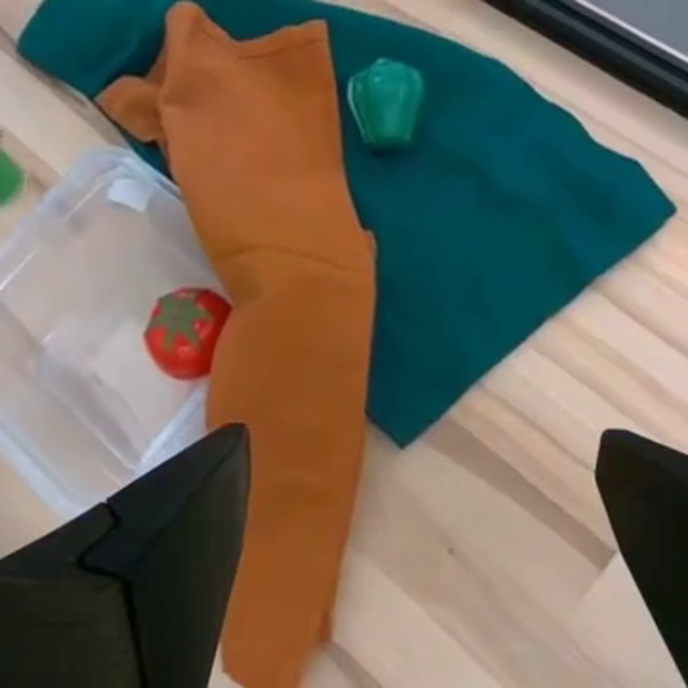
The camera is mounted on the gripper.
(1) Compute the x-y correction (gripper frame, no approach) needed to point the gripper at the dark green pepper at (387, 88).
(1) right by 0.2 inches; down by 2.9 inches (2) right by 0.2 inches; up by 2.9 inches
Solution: 2
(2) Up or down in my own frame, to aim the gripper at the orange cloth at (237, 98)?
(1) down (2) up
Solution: 2
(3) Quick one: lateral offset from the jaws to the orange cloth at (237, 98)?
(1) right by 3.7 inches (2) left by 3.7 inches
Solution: 2
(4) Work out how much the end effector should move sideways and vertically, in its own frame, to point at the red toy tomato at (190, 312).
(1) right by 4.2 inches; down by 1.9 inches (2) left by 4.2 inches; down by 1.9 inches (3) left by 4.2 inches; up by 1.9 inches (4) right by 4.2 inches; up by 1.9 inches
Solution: 2
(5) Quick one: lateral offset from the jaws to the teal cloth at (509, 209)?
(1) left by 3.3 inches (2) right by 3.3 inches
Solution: 2
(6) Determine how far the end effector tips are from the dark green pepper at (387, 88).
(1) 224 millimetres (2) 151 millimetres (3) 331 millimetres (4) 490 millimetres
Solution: 3
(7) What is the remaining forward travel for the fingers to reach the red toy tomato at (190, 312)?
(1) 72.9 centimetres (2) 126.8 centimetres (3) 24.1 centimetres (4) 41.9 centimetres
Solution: 3
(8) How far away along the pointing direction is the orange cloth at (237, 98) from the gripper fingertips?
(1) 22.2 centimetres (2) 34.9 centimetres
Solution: 2
